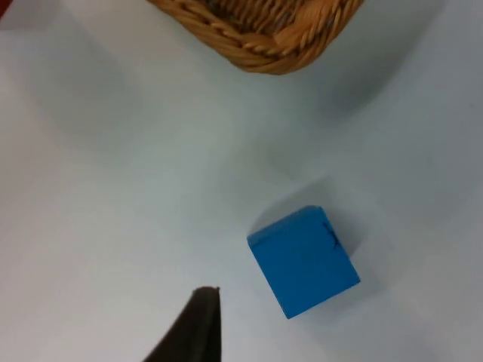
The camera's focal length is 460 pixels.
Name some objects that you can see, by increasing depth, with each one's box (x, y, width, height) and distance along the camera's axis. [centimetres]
- blue cube: [248, 206, 112, 112], 26.8 cm
- brown wicker basket: [149, 0, 214, 75], 28.5 cm

